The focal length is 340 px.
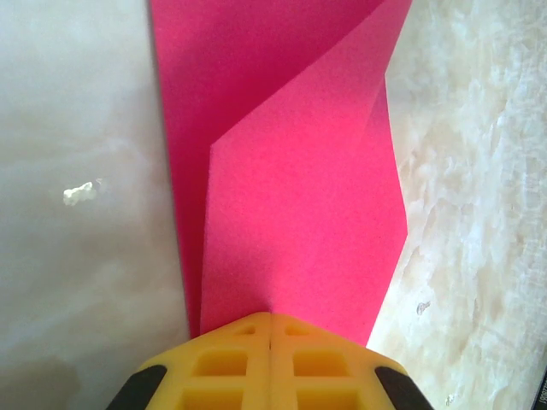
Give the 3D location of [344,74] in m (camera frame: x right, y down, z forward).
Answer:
(0.027, -0.046, 0.116)

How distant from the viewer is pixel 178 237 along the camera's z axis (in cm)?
7.9

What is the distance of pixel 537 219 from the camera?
1.002ft

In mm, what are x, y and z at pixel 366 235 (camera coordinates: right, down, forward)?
(37, 10, 127)

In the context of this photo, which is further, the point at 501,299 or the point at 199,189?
the point at 501,299

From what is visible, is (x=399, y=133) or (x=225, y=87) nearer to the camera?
(x=225, y=87)

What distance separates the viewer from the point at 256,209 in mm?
92

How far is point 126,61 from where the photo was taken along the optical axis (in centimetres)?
7.0

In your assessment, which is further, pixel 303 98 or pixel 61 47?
pixel 303 98

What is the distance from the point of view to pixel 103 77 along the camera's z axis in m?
0.07

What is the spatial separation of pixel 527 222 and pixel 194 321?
12.31 inches

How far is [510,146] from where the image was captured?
9.62 inches

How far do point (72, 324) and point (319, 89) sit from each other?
0.301ft

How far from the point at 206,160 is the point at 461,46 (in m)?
0.17

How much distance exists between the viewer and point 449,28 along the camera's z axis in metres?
0.17

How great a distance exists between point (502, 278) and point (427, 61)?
17.8 cm

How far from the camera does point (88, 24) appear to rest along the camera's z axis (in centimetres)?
6.5
